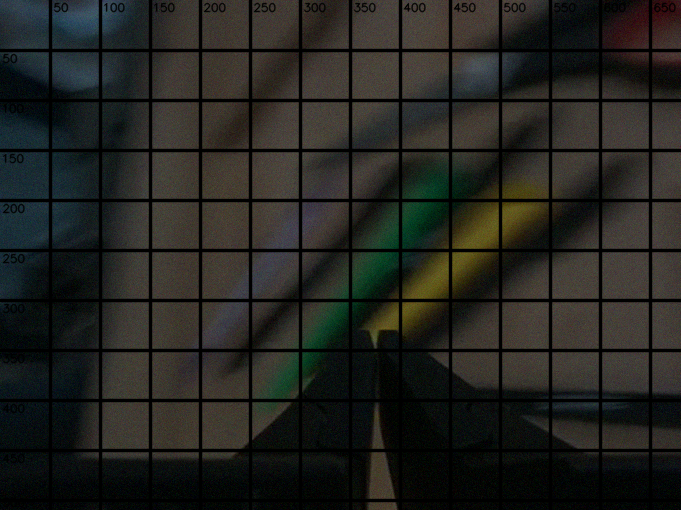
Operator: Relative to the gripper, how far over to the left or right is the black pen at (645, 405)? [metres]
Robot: Right: 0.081 m.
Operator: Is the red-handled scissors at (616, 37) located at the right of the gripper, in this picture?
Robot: Yep.
